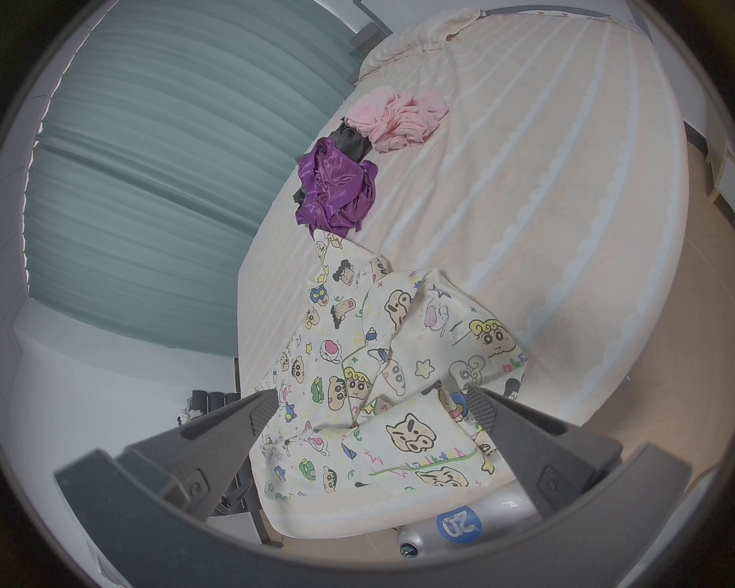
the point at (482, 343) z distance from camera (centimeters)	17.7
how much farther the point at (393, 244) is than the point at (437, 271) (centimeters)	9.2
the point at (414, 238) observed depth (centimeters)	28.0
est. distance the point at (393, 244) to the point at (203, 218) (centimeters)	162.2
